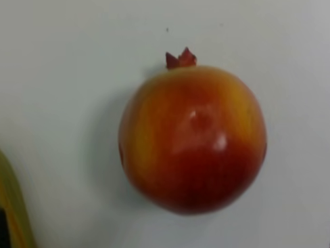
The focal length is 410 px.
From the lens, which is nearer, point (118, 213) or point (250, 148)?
point (250, 148)

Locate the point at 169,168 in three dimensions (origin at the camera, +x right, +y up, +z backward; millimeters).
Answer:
(2, -20, -185)

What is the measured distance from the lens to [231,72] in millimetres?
250

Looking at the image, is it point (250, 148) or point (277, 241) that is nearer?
point (250, 148)

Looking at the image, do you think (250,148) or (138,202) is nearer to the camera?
(250,148)

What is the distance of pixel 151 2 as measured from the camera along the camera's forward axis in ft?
0.82

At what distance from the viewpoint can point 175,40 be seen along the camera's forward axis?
9.83 inches

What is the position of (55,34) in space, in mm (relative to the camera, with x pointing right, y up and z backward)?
(-67, 55, -251)

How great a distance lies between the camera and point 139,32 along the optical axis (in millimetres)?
250

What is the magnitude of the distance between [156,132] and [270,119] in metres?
0.09

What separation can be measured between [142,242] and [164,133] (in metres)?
0.11

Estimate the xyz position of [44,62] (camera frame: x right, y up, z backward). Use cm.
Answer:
(-7.3, 3.8, -25.1)

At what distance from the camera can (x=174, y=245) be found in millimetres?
261

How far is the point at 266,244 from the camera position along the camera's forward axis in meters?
0.26

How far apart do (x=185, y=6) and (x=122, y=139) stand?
0.310ft

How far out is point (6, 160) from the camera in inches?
9.81

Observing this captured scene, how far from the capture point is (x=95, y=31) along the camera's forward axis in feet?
0.82

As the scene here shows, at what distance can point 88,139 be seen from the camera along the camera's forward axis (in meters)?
0.25

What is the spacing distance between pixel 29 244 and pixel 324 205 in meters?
0.18

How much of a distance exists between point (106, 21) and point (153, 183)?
0.367ft

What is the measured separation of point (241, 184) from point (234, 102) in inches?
1.51
